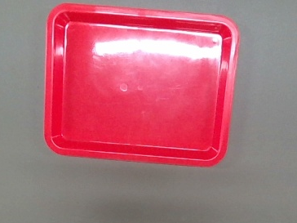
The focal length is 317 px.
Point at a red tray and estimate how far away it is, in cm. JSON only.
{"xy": [56, 86], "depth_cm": 57.0}
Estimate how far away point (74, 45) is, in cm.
57.1
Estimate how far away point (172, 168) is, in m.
0.61
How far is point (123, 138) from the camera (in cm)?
59.9
